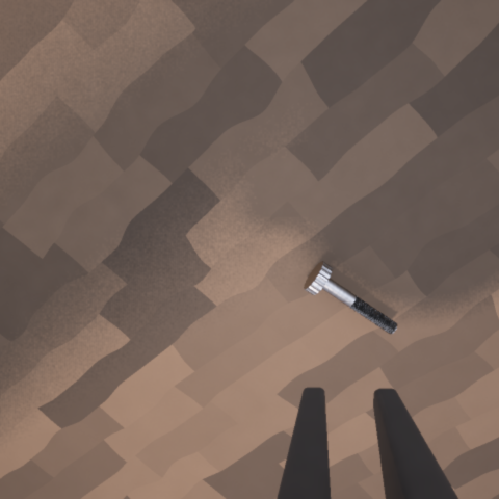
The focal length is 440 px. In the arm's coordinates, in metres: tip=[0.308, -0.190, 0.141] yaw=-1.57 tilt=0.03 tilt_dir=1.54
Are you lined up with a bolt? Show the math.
Bolt: pixel (362, 307)
Spot straight below the gripper: (342, 297)
Gap right in the picture ≈ 0.007 m
Gap up in the picture ≈ 0.001 m
Picture right, in the arm's axes = (cos(yaw), sin(yaw)) = (cos(-1.57), sin(-1.57)) = (0.001, -1.000)
Picture up, in the arm's axes = (-sin(yaw), cos(yaw)) = (1.000, 0.001)
Move = gap right · picture right + gap up · picture up = 0.007 · (0.001, -1.000) + 0.001 · (1.000, 0.001) = (0.001, -0.007) m
Target = tip + move = (0.308, -0.190) + (0.001, -0.007) = (0.309, -0.197) m
Length of the move = √(0.001² + (-0.007)²) = 0.007 m
Lined up (within 0.02 m)? 0.007 < 0.02, so yes
